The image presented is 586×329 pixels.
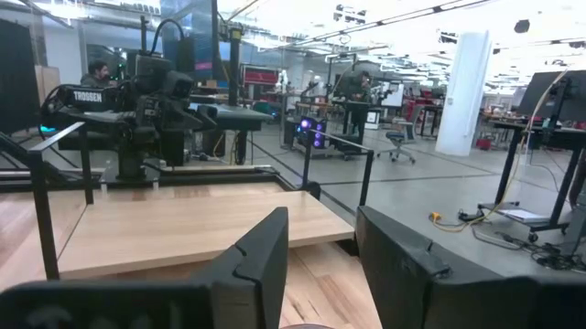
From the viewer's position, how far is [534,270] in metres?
2.108

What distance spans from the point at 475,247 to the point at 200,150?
9.398 ft

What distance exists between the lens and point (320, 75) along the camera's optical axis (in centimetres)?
512.1

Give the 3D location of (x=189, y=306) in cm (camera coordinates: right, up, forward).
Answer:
(-1.3, -1.7, 3.6)

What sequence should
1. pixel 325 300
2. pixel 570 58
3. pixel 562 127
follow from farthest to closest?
1. pixel 570 58
2. pixel 562 127
3. pixel 325 300

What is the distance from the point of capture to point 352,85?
14.665 ft

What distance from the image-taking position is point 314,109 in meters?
4.762

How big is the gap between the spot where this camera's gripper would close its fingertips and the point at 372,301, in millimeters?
328

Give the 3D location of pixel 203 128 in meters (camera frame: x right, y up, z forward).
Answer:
(-0.184, 0.076, 0.604)

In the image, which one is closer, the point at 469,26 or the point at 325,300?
the point at 325,300

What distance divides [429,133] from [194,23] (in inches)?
218.40

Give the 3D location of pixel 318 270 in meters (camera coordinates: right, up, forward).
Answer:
(0.036, -0.156, 0.438)

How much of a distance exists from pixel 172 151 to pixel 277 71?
3.977 m

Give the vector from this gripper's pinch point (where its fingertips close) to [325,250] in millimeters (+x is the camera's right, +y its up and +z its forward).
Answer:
(42, -123, 385)

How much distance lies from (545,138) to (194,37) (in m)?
2.761

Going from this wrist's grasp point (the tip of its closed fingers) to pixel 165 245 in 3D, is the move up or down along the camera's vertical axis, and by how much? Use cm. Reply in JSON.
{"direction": "down", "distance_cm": 8.6}

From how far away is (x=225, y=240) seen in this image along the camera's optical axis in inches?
16.20

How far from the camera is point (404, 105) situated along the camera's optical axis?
208.32 inches

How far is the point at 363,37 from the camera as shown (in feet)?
16.675

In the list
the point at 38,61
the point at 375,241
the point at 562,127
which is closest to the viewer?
the point at 375,241

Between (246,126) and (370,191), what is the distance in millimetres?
2528

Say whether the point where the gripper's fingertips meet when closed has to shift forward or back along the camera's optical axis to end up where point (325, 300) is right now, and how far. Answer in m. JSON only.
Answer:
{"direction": "forward", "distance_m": 0.269}

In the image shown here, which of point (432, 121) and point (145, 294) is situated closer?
point (145, 294)

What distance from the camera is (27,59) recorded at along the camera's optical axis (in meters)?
3.497

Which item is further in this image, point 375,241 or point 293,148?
point 293,148

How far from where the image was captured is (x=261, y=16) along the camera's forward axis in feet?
15.054

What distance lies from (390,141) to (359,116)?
3.755 ft
